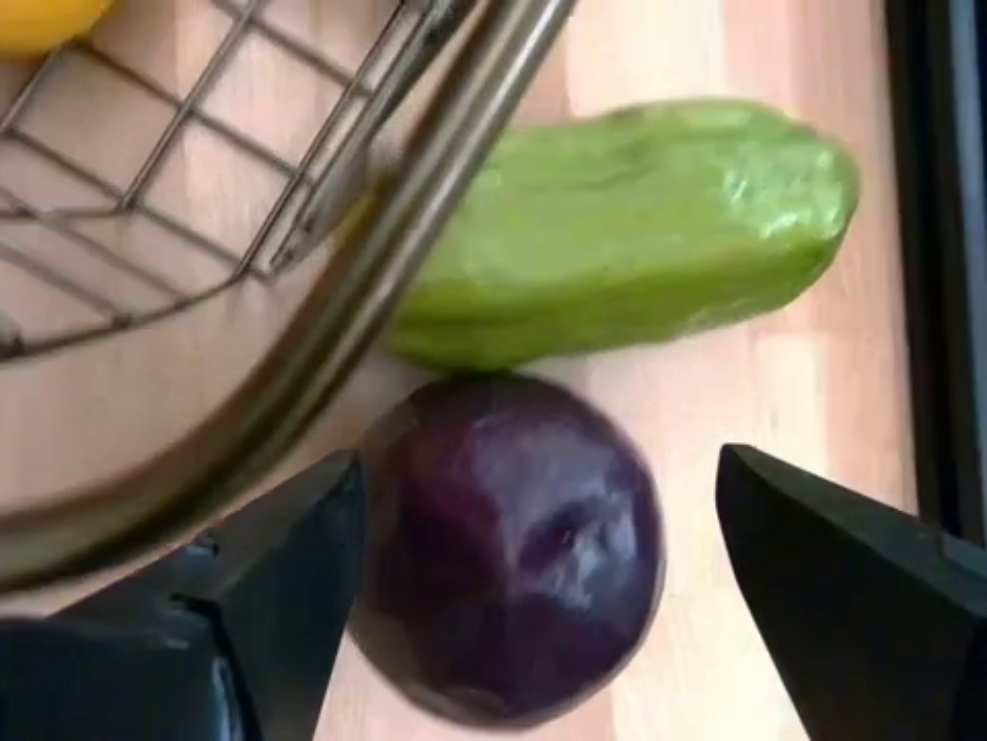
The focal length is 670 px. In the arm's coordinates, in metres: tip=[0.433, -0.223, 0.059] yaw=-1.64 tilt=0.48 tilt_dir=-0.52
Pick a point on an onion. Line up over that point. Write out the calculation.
Onion: pixel (513, 540)
Where the gripper would land: (523, 480)
Offset right in the picture ≈ -0.001 m
Offset up in the picture ≈ -0.009 m
Picture right, in the arm's axes = (cos(yaw), sin(yaw)) = (cos(-1.64), sin(-1.64)) = (-0.069, -0.998)
Picture up, in the arm's axes = (-sin(yaw), cos(yaw)) = (0.998, -0.069)
Move = offset right × picture right + offset up × picture up = -0.001 × (-0.069, -0.998) + (-0.009) × (0.998, -0.069) = (-0.009, 0.002) m
New position = tip + move = (0.433, -0.223) + (-0.009, 0.002) = (0.424, -0.221) m
Length of the move = √((-0.009)² + 0.002²) = 0.009 m
Lined up before the move (within 0.02 m)? 0.009 < 0.02, so yes
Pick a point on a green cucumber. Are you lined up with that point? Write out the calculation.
Green cucumber: pixel (636, 223)
Where the gripper would land: (523, 480)
Offset right in the picture ≈ 0.024 m
Offset up in the picture ≈ 0.048 m
Picture right, in the arm's axes = (cos(yaw), sin(yaw)) = (cos(-1.64), sin(-1.64)) = (-0.069, -0.998)
Picture up, in the arm's axes = (-sin(yaw), cos(yaw)) = (0.998, -0.069)
Move = offset right × picture right + offset up × picture up = 0.024 × (-0.069, -0.998) + 0.048 × (0.998, -0.069) = (0.046, -0.027) m
New position = tip + move = (0.433, -0.223) + (0.046, -0.027) = (0.479, -0.250) m
Length of the move = √(0.046² + (-0.027)²) = 0.053 m
Lined up (within 0.02 m)? 0.053 ≥ 0.02, so no
